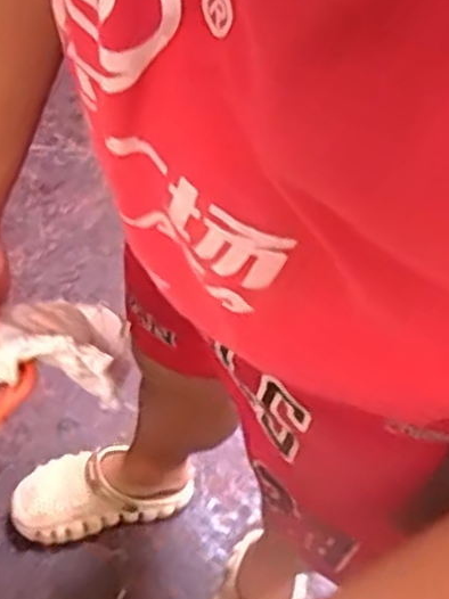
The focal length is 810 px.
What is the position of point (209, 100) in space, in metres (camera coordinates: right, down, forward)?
(-0.006, -0.071, 0.290)

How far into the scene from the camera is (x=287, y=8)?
220mm

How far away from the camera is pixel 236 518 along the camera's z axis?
1.268 metres

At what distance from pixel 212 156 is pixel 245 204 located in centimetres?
2.2

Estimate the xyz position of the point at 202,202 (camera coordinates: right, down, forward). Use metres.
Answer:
(-0.010, -0.040, 0.333)

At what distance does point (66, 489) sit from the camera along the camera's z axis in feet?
4.000

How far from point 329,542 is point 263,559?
19.73 inches

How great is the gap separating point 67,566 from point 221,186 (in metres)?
1.024

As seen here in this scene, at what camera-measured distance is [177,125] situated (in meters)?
0.317

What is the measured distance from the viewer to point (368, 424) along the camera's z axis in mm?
515

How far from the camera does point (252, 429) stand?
0.627 metres

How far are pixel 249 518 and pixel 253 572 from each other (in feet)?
0.483

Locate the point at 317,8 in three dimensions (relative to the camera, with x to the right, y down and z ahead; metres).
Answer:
(0.023, -0.074, 0.210)

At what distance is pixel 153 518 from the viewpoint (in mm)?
1235

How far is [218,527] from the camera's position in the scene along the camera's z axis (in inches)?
49.75

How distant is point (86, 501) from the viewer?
1196 mm
